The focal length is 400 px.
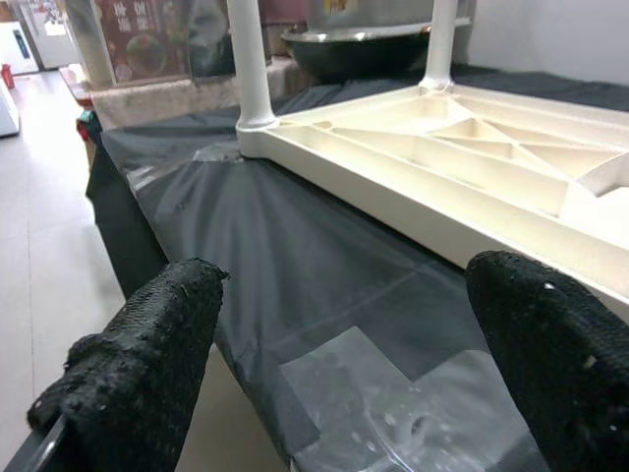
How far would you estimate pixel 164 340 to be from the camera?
67 mm

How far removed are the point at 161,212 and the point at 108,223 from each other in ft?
1.239

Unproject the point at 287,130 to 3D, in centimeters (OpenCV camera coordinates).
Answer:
(-3.9, -12.8, 47.2)

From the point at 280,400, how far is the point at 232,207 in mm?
225

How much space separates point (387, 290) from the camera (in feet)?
0.907

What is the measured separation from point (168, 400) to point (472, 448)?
161mm

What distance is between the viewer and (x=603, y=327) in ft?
0.208

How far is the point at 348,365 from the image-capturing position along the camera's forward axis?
22.5cm

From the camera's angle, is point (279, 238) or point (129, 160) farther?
point (129, 160)

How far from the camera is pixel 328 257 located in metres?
0.314

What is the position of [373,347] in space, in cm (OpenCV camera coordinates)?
(3.1, 6.4, 23.4)

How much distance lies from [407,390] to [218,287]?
0.145m

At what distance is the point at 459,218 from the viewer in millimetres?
280

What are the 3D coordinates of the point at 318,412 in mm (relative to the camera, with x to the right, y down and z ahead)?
(-1, 87, 201)

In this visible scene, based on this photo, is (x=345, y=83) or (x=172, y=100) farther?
(x=172, y=100)

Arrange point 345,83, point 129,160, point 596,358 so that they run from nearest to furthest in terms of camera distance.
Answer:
point 596,358
point 129,160
point 345,83

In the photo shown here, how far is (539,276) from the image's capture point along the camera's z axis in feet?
0.257

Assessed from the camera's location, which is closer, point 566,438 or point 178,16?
point 566,438

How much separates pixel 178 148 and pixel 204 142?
0.121ft

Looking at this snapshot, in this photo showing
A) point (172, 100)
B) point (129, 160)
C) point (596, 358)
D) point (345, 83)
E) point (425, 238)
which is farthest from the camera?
point (172, 100)

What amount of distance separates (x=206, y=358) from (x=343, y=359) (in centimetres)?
15.1

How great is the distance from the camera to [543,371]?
2.82 inches

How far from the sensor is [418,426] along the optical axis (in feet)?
0.628
